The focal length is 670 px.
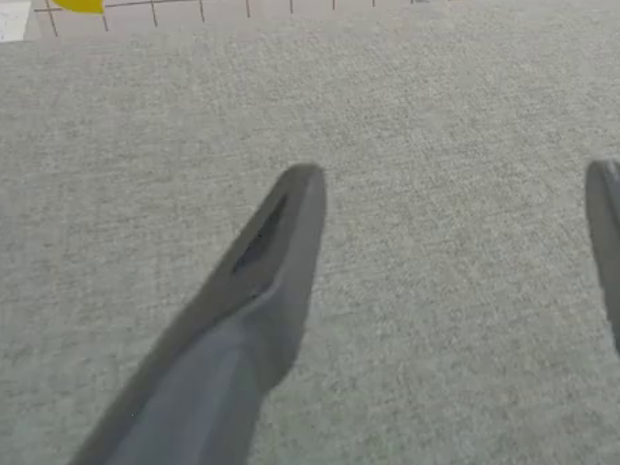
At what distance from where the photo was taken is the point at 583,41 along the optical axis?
8.58 inches

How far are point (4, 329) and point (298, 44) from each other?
12.9cm

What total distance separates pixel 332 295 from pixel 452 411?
3.5 cm

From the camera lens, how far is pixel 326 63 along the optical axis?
0.215 meters

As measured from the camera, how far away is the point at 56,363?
136 millimetres

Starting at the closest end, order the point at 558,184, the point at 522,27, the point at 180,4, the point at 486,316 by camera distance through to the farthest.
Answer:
the point at 486,316 < the point at 558,184 < the point at 522,27 < the point at 180,4

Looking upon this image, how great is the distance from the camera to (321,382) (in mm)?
128

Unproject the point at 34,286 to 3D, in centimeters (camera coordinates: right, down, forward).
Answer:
(-5.6, 1.0, 15.1)

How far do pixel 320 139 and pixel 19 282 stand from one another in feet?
0.254

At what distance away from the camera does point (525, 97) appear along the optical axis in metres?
0.194

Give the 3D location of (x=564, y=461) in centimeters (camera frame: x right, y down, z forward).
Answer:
(4.3, 3.9, 11.4)

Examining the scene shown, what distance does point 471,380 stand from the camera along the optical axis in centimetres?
12.6

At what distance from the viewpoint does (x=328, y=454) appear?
11.9 centimetres

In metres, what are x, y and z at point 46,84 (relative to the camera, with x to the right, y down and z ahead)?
(-0.078, -0.045, 0.212)

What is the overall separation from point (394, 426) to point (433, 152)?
79mm

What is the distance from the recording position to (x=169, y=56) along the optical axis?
0.223m

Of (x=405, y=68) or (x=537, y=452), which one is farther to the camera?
(x=405, y=68)

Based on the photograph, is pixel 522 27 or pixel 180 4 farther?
pixel 180 4

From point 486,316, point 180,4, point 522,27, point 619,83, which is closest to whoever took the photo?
point 486,316

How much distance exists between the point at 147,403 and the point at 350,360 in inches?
2.46

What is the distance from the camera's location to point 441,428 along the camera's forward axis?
120 mm

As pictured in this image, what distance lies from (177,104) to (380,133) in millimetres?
60

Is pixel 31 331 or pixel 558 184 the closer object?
pixel 31 331
